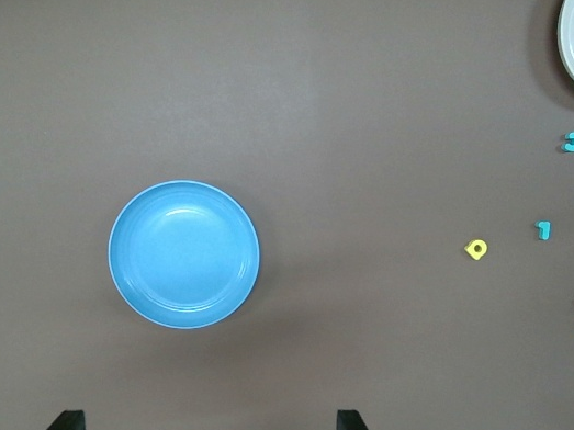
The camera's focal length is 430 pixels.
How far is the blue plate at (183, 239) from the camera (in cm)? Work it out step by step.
Actual size ≈ 19.7 cm
Opposite edges: (109, 255), (258, 255)
Size in the image = 258 - 109 = 149 px
Distance from the camera = focal length * actual size / size in the image = 430 * 19.7 / 149 = 56.9 cm
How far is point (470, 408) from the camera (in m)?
0.633
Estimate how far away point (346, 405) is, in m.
0.626
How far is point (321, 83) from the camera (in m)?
0.548
